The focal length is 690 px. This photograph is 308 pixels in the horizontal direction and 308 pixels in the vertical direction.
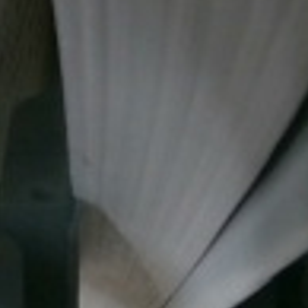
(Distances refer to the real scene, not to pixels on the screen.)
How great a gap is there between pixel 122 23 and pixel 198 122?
1.4 cm

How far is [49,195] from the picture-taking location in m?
0.081

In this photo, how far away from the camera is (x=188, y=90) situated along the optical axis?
0.199ft

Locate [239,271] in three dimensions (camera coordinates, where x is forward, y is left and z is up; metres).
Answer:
(0.077, -0.009, -0.012)

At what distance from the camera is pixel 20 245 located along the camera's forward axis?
0.261ft

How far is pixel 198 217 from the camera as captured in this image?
0.257 ft

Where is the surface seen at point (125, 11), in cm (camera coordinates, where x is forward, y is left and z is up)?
(5.4, 0.2, 1.1)

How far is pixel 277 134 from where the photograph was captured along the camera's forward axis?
0.063 meters

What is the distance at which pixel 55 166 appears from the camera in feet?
0.277

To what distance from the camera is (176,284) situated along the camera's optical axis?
9.4 cm

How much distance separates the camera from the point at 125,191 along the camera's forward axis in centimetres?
7.9

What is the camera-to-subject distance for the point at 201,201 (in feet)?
0.248

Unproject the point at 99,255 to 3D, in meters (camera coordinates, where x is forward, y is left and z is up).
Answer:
(0.095, 0.008, -0.014)
